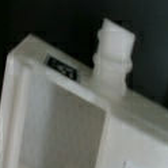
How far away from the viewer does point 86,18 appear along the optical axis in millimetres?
170

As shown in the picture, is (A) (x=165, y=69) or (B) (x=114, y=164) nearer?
(B) (x=114, y=164)

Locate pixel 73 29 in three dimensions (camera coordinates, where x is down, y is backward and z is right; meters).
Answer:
(-0.025, -0.170, -0.008)

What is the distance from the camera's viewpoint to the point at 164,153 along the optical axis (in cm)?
12.5

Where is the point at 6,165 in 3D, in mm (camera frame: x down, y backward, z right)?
(29, -130, -48)

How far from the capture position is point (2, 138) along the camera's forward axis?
12.4 cm

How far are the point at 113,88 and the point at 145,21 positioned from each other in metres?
0.053

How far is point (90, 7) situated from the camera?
0.169 metres

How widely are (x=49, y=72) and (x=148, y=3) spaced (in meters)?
0.087

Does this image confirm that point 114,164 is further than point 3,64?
No

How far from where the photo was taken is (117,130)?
0.403 ft

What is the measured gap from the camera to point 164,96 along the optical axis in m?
0.180

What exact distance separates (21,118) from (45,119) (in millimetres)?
53

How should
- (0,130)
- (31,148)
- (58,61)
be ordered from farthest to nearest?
(31,148) > (58,61) > (0,130)

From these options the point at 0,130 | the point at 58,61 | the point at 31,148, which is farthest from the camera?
the point at 31,148

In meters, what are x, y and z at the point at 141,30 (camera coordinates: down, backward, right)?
(-0.023, -0.172, 0.044)

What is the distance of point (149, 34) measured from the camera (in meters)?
0.173

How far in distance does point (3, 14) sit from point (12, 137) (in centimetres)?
6.8

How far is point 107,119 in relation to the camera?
0.125 m

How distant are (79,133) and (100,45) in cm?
5.8

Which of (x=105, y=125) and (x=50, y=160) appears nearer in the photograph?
(x=105, y=125)

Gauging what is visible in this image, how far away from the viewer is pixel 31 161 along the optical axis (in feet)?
0.596

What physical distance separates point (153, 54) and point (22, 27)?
0.105 metres
